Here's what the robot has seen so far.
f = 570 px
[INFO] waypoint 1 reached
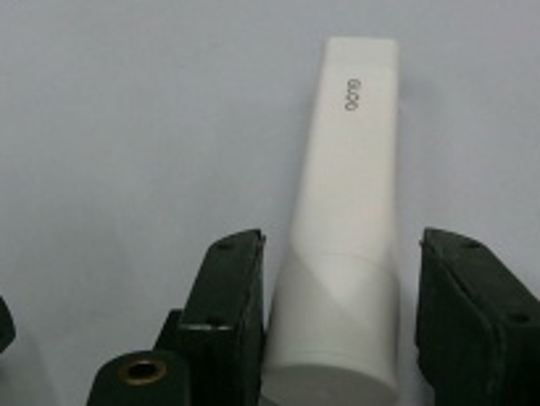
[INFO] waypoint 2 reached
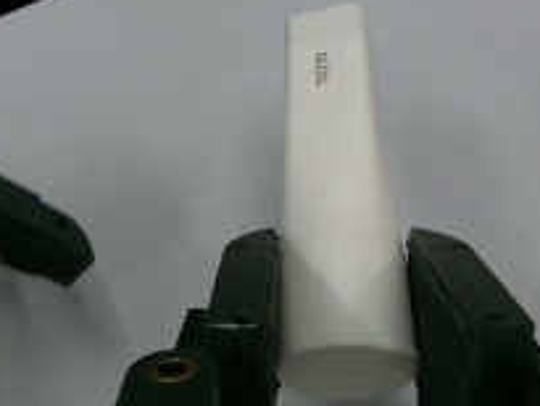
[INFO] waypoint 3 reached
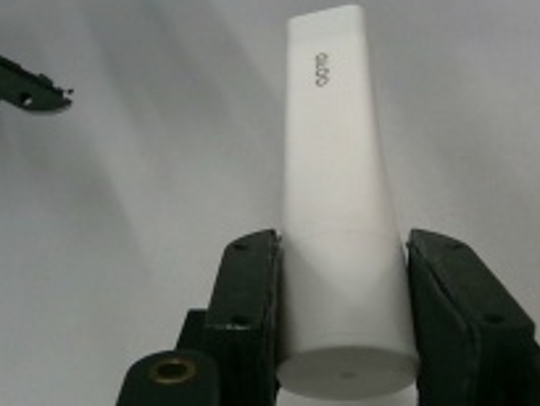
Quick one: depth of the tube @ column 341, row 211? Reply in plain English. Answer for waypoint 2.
I'd estimate 0.086 m.

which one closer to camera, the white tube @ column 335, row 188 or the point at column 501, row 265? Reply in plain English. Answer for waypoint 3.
That would be the white tube @ column 335, row 188.

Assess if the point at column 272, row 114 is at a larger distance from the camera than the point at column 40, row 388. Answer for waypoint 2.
Yes

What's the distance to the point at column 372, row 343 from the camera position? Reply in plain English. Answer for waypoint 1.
That's 0.091 m.

